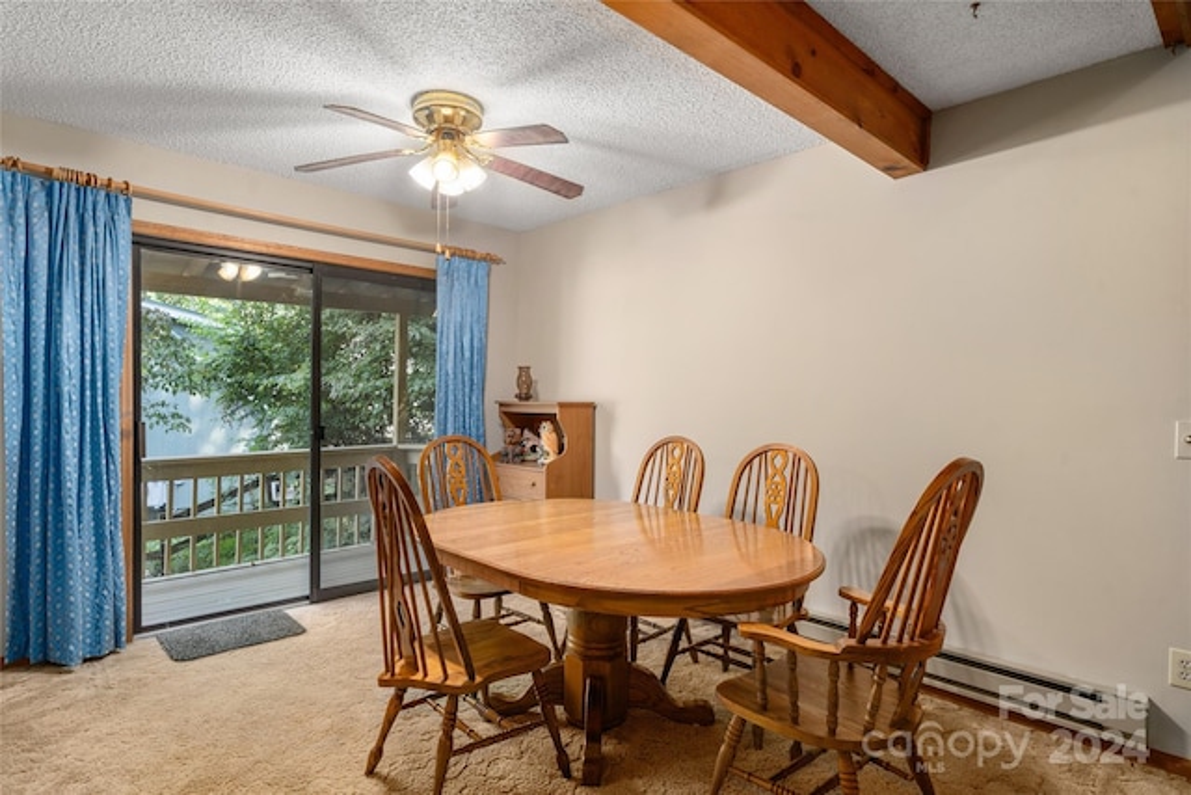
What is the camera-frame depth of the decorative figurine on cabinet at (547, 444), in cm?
388.3
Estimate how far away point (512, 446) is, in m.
4.328
